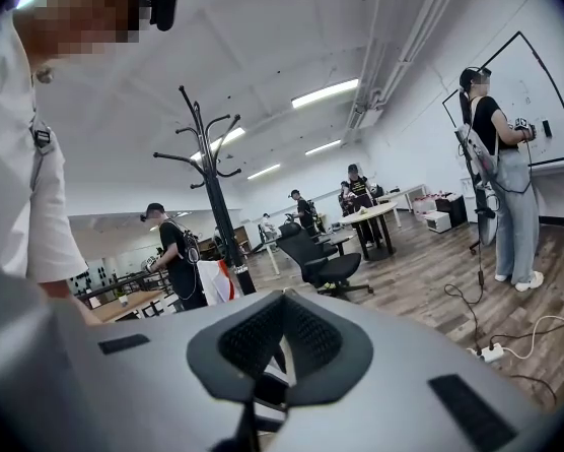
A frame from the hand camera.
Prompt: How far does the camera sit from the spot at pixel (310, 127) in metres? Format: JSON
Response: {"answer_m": 3.98}

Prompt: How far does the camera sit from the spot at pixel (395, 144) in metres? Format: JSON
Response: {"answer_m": 3.18}

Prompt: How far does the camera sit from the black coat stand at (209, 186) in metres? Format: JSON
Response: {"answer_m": 0.56}

